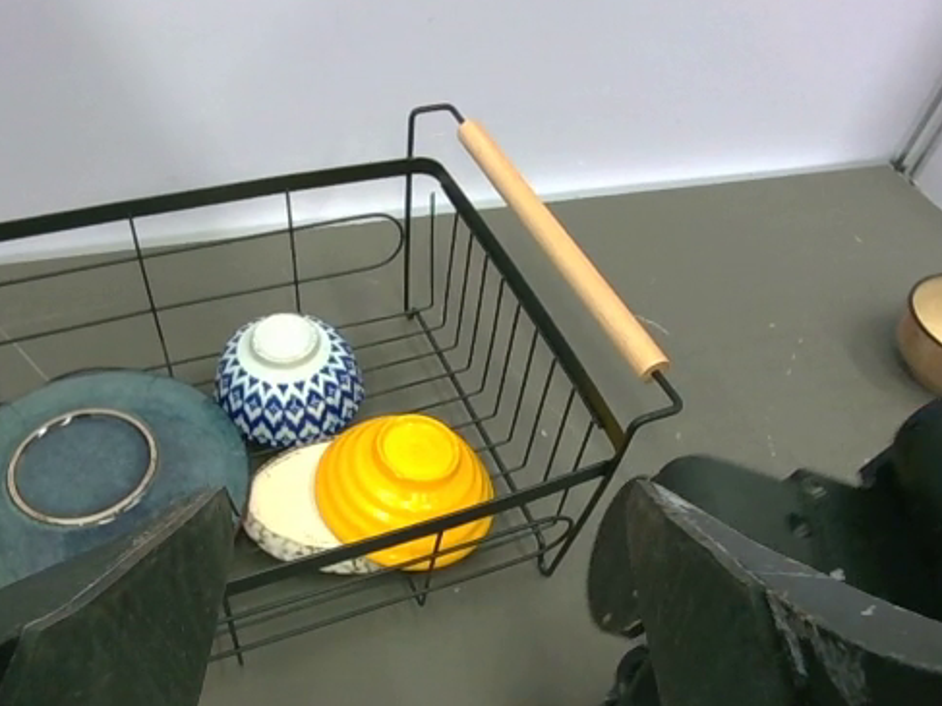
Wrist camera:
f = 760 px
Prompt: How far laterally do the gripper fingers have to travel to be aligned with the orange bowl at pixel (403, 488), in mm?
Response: It comes to 15 mm left.

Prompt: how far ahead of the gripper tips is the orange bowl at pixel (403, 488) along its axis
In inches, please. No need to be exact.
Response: 7 in forward.

